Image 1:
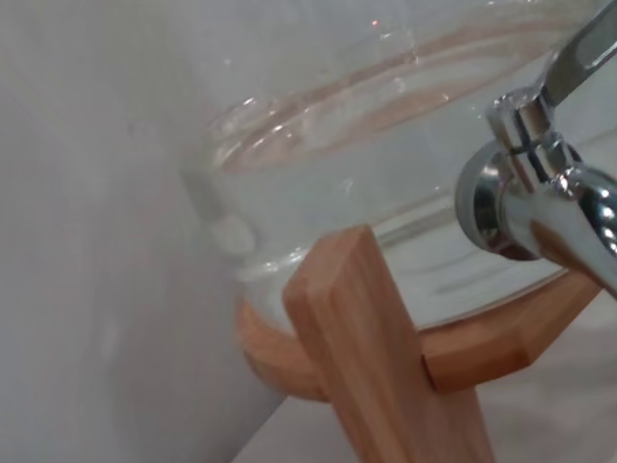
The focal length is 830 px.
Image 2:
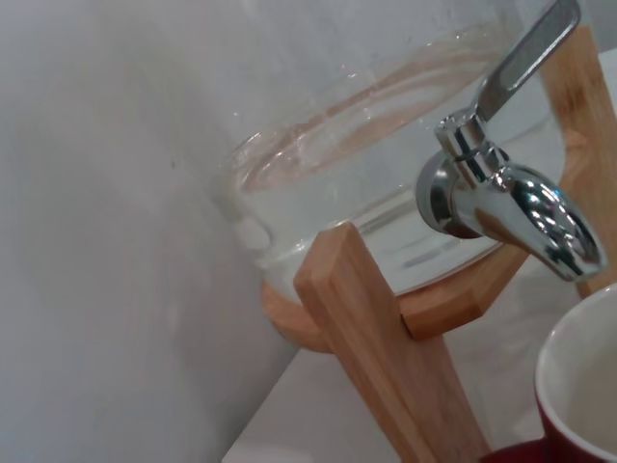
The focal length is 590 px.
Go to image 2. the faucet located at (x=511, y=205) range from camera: 17.2 cm
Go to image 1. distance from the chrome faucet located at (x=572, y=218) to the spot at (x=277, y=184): 8.1 cm
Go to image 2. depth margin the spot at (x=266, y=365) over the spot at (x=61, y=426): 10.9 cm
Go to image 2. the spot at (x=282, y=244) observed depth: 23.2 cm
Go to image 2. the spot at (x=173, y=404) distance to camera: 35.0 cm
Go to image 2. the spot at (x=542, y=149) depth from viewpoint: 22.9 cm
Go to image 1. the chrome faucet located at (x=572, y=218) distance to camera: 18.4 cm
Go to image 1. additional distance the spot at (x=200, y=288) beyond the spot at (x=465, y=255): 18.1 cm
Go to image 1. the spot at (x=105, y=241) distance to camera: 36.5 cm
